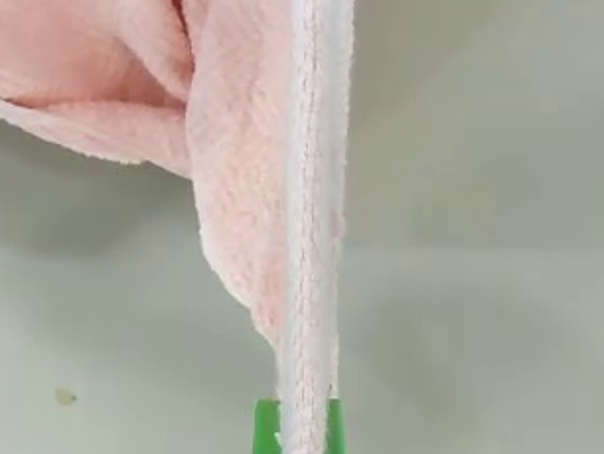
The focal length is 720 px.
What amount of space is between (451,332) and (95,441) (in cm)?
31.5

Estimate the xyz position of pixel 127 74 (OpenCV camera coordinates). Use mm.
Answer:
(-120, -105, 475)

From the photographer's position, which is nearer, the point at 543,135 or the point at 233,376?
the point at 543,135

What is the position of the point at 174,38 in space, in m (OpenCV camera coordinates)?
(-0.083, -0.123, 0.451)

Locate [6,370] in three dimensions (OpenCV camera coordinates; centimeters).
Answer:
(-25.6, 12.3, 57.7)

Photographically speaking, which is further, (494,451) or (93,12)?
(494,451)

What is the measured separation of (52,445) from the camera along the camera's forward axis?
1.944 feet

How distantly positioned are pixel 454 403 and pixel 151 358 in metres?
0.240

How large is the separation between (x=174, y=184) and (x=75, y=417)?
23.0 cm

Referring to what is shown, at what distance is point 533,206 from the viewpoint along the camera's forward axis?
18.85 inches

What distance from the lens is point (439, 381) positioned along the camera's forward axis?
524 mm

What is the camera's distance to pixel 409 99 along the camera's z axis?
47.1 centimetres

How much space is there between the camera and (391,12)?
0.457m

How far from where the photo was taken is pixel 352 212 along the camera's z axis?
498 millimetres

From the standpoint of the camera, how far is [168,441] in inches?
22.53

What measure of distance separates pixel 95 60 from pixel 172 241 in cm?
14.4

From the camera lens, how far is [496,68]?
457 millimetres

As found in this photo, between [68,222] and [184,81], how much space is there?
0.503 feet

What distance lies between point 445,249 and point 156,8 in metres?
0.256

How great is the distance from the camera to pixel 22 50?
0.443m

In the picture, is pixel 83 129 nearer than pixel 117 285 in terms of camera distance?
Yes
